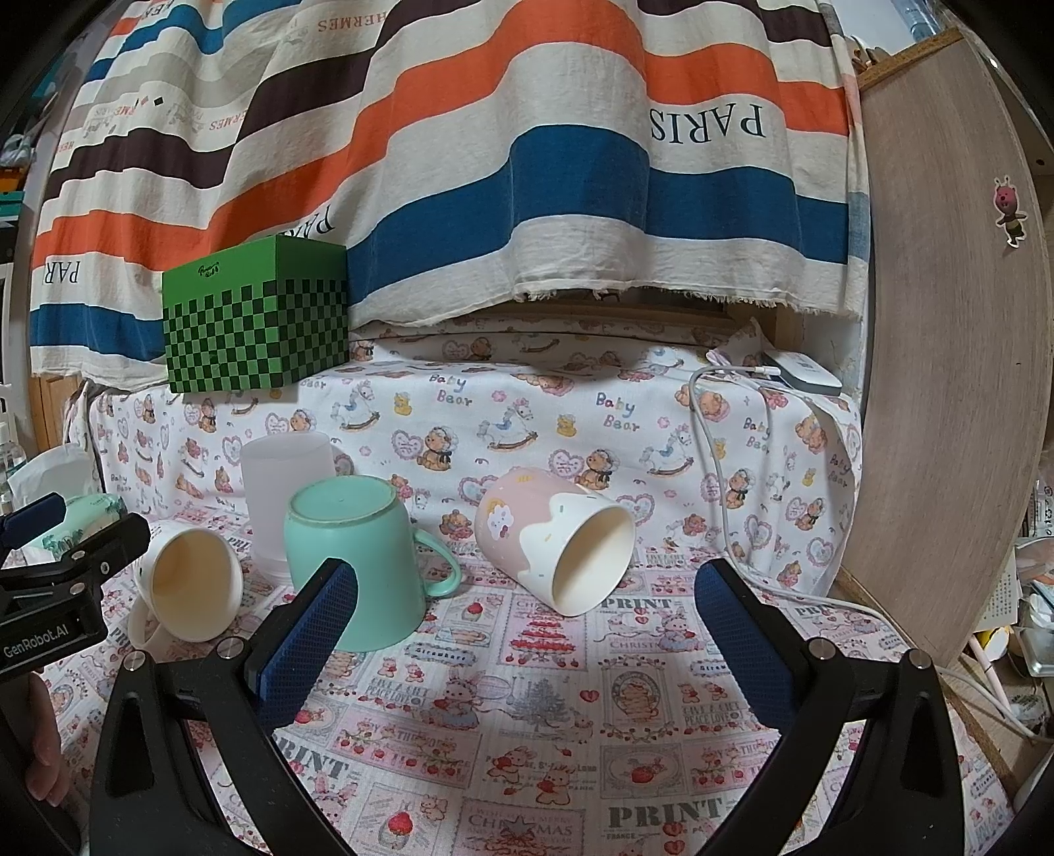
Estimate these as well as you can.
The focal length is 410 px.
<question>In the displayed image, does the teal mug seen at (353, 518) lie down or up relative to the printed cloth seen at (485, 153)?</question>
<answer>down</answer>
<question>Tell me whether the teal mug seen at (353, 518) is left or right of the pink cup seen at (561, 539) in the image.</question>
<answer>left</answer>
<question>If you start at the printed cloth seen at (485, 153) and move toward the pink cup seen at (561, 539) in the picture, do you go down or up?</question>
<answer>down</answer>
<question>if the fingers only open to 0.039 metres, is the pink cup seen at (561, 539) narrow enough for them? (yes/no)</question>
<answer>no</answer>
